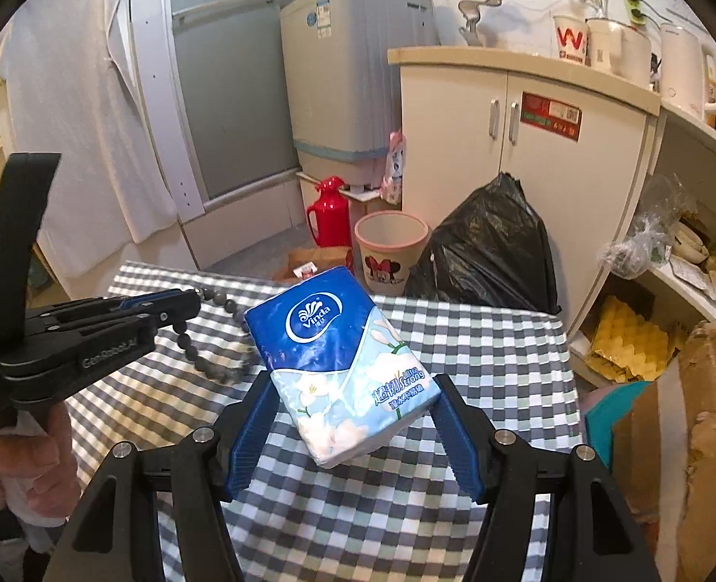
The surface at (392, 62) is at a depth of 69.3 centimeters.
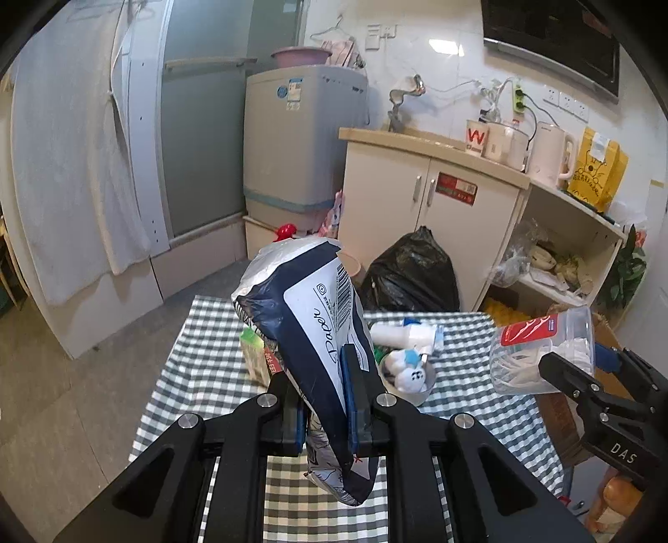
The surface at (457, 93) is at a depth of 84.9 centimeters.
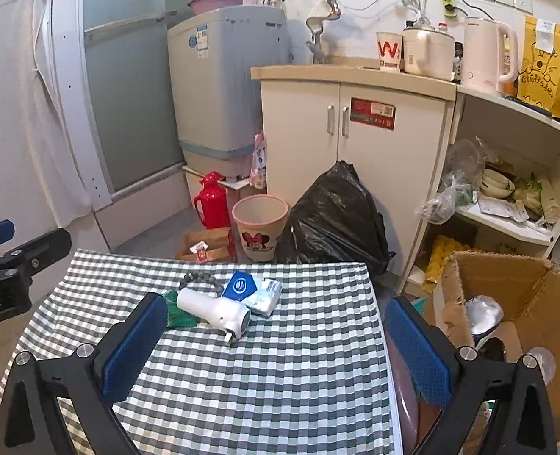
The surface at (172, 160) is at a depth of 137.7 centimeters.
